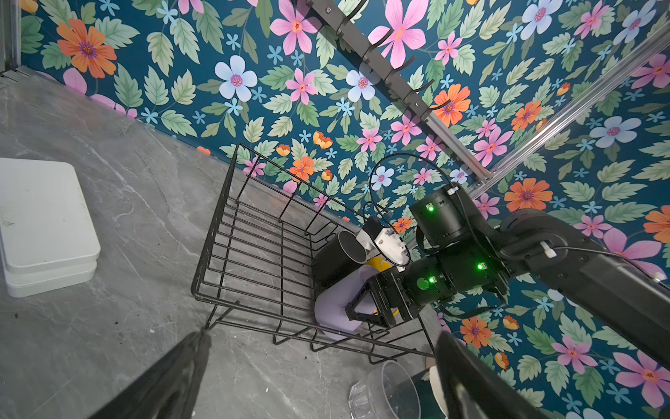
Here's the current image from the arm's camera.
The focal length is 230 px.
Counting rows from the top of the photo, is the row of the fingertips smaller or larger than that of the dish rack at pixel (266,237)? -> larger
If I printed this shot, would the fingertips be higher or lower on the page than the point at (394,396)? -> higher
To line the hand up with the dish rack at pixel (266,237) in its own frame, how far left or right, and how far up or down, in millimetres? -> 118 mm left, 195 mm down
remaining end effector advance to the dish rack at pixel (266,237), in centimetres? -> 38.6 cm
